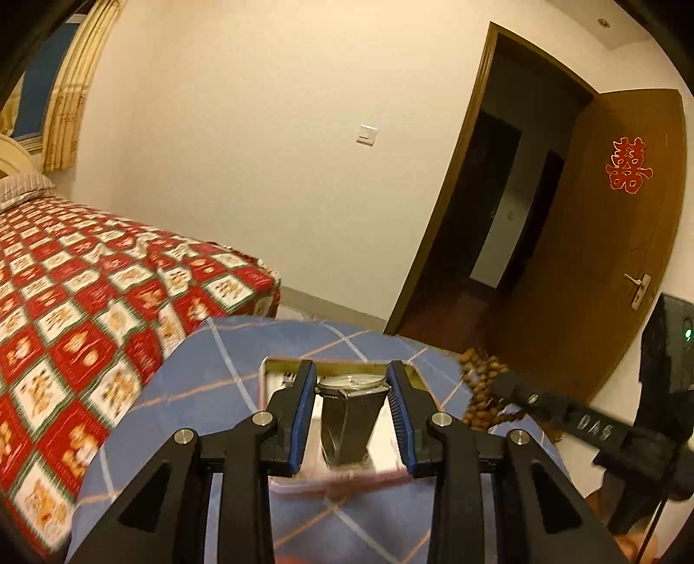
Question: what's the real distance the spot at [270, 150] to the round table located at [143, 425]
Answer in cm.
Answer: 141.2 cm

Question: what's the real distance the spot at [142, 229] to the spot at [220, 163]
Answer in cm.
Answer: 88.4 cm

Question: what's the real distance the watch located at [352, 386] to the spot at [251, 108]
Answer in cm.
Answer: 158.2 cm

